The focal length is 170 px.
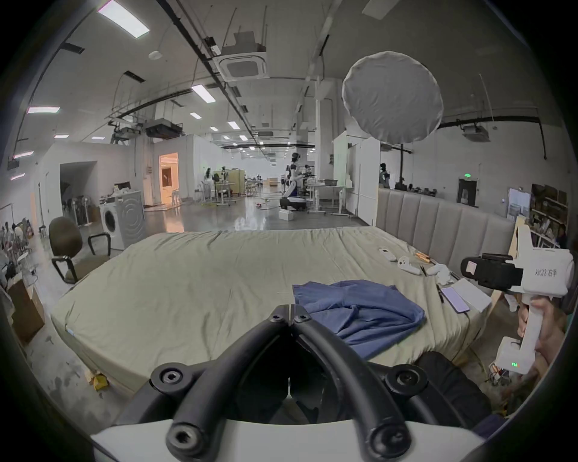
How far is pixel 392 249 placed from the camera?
0.93 m

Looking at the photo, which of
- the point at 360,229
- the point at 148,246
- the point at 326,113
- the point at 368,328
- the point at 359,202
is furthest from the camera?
the point at 326,113

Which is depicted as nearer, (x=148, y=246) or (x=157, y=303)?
(x=157, y=303)

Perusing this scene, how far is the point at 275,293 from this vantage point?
58.1 cm

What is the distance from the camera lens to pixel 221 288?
0.59 meters

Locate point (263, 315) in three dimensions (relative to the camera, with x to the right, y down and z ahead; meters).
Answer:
(-0.078, 0.252, 0.473)

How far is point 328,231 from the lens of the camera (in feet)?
4.17

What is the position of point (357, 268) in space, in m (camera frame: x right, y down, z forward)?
(0.319, 0.170, 0.747)

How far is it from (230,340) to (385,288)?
21.76 inches

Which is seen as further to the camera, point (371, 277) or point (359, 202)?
point (359, 202)

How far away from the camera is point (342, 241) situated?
42.34 inches

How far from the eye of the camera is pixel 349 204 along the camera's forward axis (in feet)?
13.77

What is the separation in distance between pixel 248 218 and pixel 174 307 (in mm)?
3471

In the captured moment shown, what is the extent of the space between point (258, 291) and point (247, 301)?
0.07 m

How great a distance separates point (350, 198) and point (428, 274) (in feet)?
12.21

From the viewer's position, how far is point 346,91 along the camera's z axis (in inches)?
40.66

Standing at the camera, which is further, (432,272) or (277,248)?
(277,248)

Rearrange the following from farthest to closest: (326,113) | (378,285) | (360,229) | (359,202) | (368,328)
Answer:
(326,113) > (359,202) > (360,229) > (378,285) > (368,328)

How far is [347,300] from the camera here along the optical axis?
1.709ft

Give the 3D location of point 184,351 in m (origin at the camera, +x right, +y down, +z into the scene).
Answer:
(-0.263, 0.303, 0.309)

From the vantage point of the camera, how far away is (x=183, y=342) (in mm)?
337

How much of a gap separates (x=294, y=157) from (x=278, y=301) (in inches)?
176.96

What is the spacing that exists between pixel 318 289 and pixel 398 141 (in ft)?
4.70
